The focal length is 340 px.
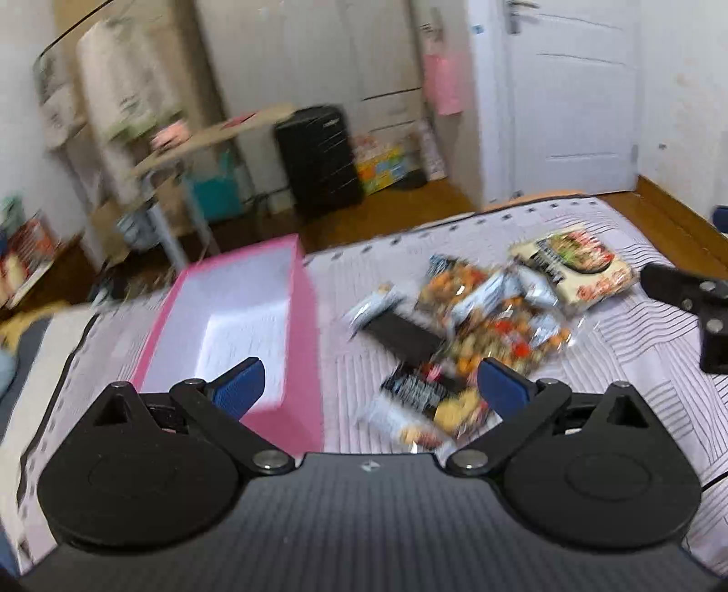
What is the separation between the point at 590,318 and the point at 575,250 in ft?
0.360

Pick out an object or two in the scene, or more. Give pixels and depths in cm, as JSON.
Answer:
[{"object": "soft bed", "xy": [636, 337], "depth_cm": 34.0}, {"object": "pink box", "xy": [236, 319], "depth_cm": 55.0}]

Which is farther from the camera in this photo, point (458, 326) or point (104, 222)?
point (104, 222)

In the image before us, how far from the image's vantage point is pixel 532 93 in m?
1.152

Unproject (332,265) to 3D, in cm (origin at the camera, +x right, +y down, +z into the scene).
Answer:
(-6.5, -3.2, 61.8)

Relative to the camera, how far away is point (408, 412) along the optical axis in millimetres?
340

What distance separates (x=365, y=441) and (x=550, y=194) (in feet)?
2.163

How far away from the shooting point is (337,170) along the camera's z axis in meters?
1.645

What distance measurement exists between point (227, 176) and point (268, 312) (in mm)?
1230

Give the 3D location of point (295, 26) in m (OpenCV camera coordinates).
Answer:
(-0.364, -1.286, 1.325)

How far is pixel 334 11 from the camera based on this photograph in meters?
1.325

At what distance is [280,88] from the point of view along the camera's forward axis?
4.926 feet

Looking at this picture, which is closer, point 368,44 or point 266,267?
point 266,267

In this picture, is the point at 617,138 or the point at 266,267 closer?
the point at 266,267

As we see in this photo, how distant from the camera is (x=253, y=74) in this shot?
1414 mm

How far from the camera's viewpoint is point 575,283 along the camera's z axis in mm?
391

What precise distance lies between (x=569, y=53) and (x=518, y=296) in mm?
1348

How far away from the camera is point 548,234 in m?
0.546
